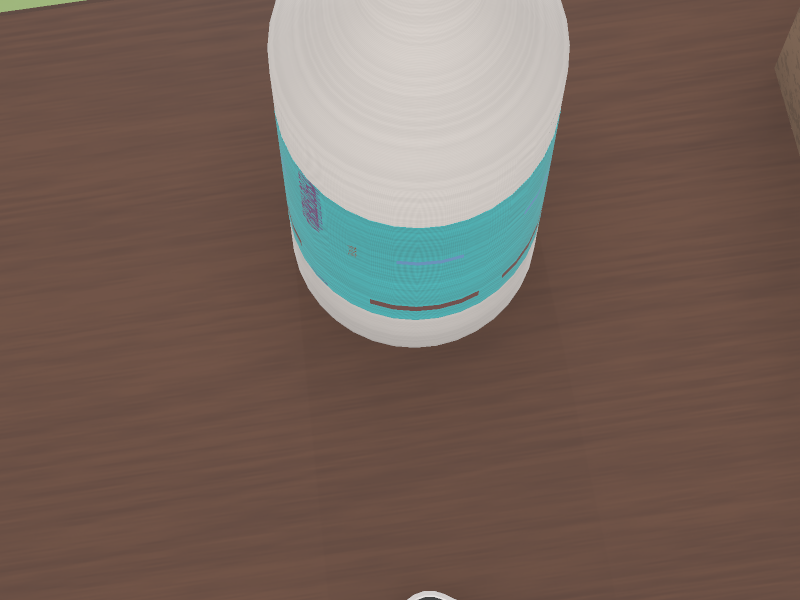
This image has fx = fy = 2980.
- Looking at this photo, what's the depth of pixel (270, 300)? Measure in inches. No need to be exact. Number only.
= 36
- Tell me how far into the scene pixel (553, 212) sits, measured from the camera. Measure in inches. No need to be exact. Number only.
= 37
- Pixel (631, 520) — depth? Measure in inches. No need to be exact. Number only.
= 36
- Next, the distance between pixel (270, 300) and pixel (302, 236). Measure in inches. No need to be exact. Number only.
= 3
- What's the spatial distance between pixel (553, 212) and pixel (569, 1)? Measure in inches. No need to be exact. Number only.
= 3
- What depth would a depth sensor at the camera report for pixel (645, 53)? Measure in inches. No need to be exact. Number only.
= 37
